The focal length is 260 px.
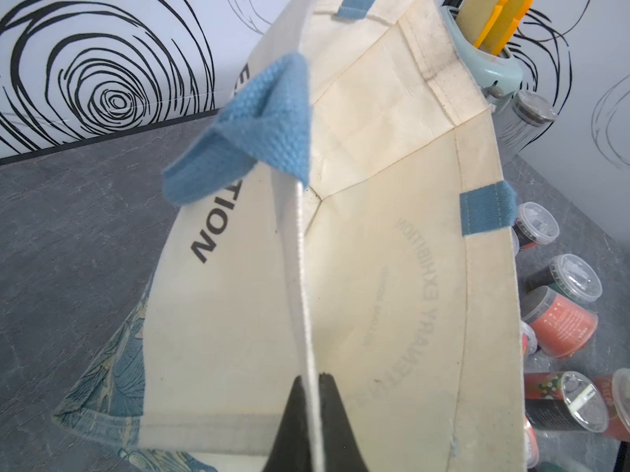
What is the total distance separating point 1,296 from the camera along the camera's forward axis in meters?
0.252

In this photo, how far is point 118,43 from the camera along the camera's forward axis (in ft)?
1.122

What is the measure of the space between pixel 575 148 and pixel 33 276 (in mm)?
964

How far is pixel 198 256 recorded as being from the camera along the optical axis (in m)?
0.126

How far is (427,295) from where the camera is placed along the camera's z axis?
219mm

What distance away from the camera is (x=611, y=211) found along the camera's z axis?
0.597 meters

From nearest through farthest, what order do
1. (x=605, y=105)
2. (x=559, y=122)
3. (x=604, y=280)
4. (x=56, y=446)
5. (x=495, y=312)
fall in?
1. (x=495, y=312)
2. (x=56, y=446)
3. (x=604, y=280)
4. (x=605, y=105)
5. (x=559, y=122)

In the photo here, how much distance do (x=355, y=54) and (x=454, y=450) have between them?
245mm

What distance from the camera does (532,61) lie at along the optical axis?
1.988ft

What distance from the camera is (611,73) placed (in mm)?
528

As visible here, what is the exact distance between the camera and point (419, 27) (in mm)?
198

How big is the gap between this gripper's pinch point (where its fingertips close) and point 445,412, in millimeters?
111

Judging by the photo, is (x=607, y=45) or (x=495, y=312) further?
(x=607, y=45)

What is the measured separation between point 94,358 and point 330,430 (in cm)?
28.7

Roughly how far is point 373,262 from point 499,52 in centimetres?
44.8

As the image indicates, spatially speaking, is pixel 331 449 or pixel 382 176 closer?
pixel 331 449

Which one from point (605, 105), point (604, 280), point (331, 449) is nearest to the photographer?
point (331, 449)

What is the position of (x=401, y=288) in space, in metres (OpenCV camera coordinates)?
(0.077, 0.044, 0.238)

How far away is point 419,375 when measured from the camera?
0.180 meters

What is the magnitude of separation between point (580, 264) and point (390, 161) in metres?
0.361

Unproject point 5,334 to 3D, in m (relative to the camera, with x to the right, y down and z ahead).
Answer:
(-0.286, 0.085, 0.240)

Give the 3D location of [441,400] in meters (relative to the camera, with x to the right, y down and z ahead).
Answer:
(0.078, 0.095, 0.163)

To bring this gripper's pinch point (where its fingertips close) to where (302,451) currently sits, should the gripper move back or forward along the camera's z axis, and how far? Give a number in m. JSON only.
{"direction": "back", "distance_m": 0.034}

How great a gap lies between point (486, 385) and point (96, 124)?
1.750 ft

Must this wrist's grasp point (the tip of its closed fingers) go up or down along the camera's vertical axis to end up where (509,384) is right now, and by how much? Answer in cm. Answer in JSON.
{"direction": "down", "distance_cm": 3.0}

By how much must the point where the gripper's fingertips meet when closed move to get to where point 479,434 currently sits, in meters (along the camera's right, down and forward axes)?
(0.090, 0.050, 0.048)

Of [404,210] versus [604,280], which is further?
[604,280]
